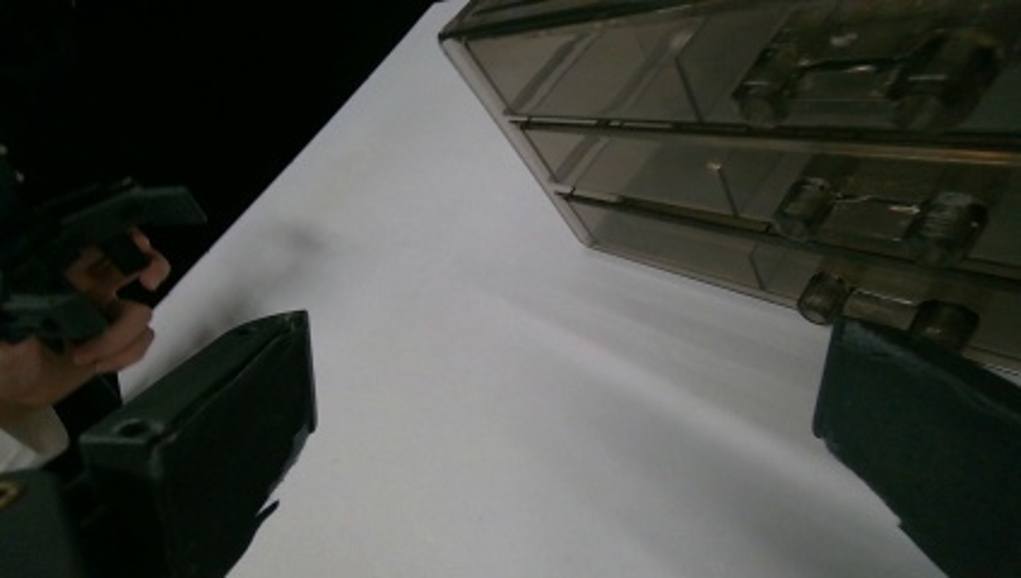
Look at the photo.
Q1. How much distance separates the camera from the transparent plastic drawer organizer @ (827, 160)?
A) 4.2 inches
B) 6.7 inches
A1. A

